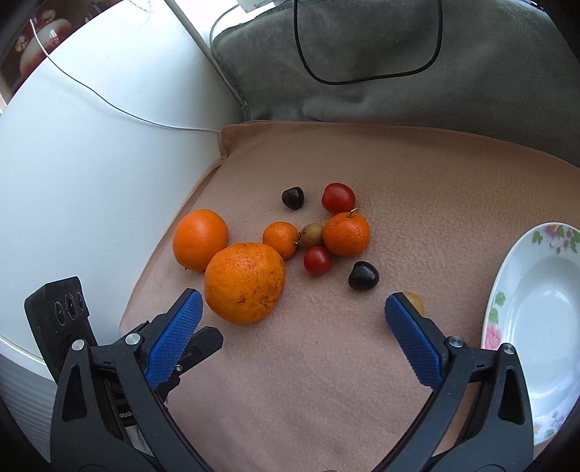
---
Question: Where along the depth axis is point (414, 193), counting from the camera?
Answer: Depth: 19.8 cm.

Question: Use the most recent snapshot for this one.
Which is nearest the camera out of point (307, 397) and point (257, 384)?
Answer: Pretty sure it's point (307, 397).

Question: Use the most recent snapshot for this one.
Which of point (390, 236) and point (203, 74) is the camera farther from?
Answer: point (203, 74)

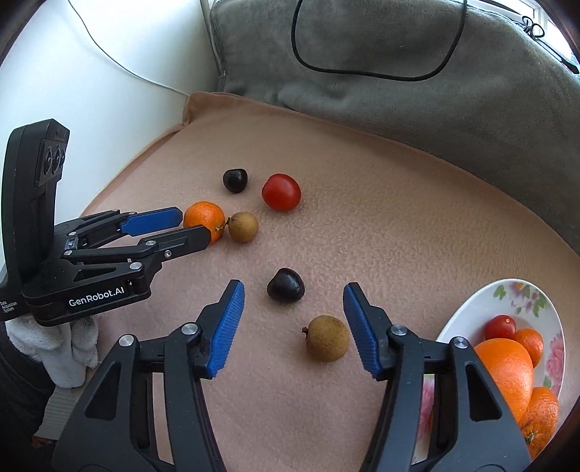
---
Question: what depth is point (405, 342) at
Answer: About 6.5 cm.

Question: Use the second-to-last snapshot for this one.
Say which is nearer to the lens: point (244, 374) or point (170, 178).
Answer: Point (244, 374) sits closer.

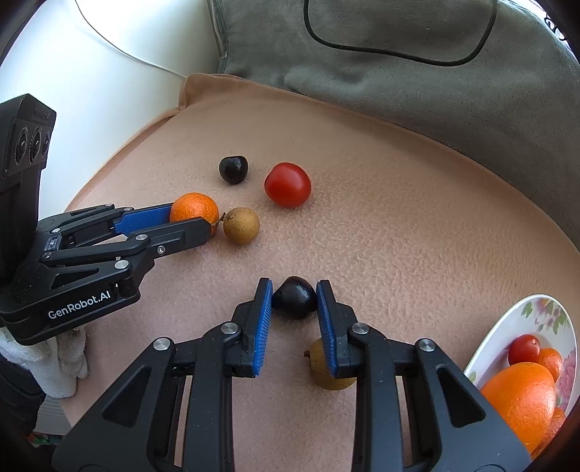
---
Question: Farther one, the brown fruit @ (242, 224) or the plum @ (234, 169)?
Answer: The plum lies farther out.

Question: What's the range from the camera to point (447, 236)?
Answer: It's roughly 13.9 cm from the lens.

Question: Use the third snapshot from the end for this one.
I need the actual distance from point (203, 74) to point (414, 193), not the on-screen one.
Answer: 38.0 cm or so.

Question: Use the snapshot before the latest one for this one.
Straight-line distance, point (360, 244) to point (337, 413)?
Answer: Around 12.6 cm.

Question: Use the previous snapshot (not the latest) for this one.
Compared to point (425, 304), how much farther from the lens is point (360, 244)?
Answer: 3.5 cm more distance.

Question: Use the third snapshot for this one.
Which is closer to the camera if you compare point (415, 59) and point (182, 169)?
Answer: The closer one is point (415, 59).

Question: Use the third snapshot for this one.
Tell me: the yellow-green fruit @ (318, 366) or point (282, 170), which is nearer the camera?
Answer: The yellow-green fruit @ (318, 366) is in front.

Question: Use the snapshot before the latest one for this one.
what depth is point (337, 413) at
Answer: It's roughly 10.2 cm from the lens.

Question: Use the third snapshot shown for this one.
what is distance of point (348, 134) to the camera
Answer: 20.5 cm.

